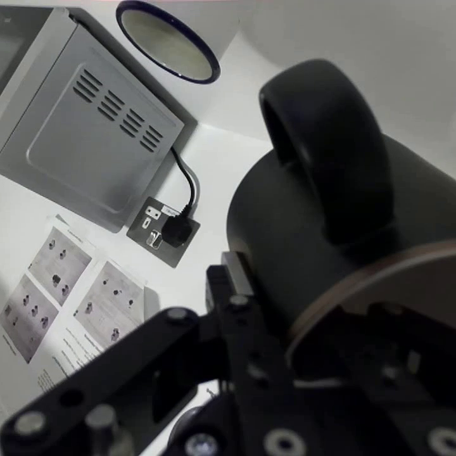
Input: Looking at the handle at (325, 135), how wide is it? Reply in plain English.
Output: I'd put it at 2.2 cm.
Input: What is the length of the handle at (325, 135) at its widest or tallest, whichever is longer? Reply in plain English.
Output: I'd put the handle at (325, 135) at 5.1 cm.
